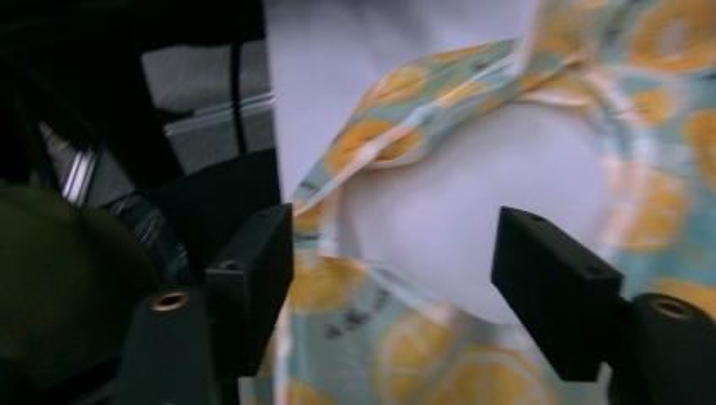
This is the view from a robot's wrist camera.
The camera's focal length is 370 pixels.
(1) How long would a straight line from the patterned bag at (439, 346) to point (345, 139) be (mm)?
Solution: 103mm.
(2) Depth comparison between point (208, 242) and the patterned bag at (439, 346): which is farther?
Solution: Point (208, 242).
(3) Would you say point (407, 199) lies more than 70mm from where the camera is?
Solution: Yes.
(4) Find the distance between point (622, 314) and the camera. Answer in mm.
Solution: 64mm.
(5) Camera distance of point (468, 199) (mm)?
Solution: 173mm.
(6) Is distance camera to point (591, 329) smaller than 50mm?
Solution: No.
